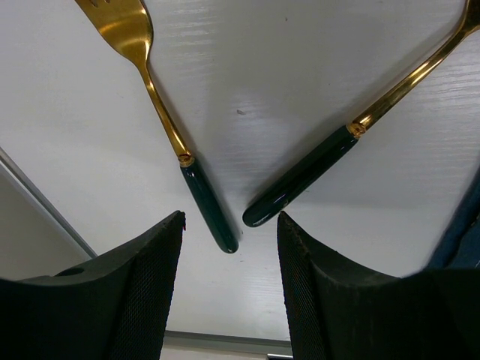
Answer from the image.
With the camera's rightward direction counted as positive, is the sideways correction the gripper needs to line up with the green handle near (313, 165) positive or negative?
Positive
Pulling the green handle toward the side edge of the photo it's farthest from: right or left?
Left
